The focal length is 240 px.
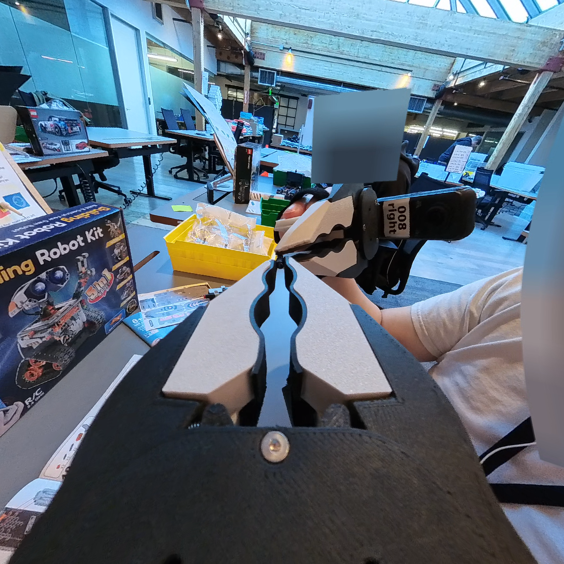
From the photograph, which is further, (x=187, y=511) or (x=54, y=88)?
(x=54, y=88)

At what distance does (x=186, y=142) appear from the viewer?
4340mm

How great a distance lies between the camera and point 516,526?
22.1cm

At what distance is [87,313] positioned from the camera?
1.283 feet

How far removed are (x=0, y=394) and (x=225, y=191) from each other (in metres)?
1.257

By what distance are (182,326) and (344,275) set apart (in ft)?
0.515

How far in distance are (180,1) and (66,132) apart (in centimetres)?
549.3

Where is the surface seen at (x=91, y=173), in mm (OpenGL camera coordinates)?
(-2056, 1177, -2558)

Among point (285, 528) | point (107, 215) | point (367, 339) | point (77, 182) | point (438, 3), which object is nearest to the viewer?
point (285, 528)

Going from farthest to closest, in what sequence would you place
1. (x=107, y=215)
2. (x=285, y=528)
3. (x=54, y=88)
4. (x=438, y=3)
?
(x=438, y=3) → (x=54, y=88) → (x=107, y=215) → (x=285, y=528)

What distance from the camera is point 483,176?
4.249 meters

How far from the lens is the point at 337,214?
0.635ft

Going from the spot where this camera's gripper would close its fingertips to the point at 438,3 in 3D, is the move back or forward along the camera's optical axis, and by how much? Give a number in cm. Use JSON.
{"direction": "forward", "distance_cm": 471.3}

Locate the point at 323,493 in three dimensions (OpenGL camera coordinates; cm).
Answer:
(0.8, -3.9, -4.4)

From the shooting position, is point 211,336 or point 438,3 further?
point 438,3

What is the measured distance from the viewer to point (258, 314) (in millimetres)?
98

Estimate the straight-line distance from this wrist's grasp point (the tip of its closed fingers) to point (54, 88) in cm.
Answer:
598.5

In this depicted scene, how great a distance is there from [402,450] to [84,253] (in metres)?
0.454

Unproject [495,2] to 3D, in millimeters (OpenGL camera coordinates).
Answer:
(4098, 5352, -4531)

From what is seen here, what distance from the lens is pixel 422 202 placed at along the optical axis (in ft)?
0.722

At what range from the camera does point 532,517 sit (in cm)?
21.6

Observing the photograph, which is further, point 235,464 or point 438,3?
point 438,3

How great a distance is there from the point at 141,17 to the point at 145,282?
7.535m

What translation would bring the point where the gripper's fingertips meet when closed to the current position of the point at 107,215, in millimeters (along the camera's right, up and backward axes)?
(-282, 93, -231)

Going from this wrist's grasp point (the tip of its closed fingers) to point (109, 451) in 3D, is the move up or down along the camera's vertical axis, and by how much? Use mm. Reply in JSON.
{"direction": "down", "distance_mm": 52}

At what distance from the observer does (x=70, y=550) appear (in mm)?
38

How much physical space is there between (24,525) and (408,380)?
40.0cm
